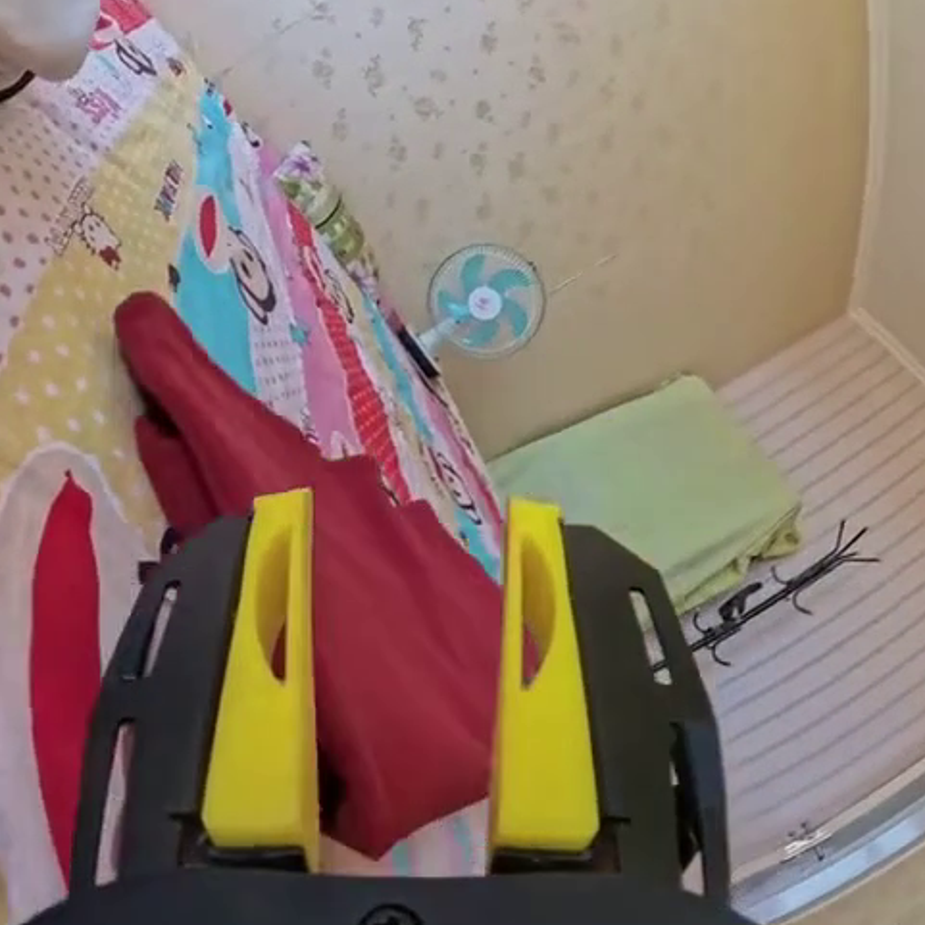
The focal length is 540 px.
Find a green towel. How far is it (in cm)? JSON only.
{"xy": [674, 475], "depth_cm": 271.0}
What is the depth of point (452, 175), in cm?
175.5
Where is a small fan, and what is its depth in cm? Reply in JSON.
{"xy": [487, 302], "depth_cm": 186.7}
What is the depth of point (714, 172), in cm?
196.2
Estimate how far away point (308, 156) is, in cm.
152.2
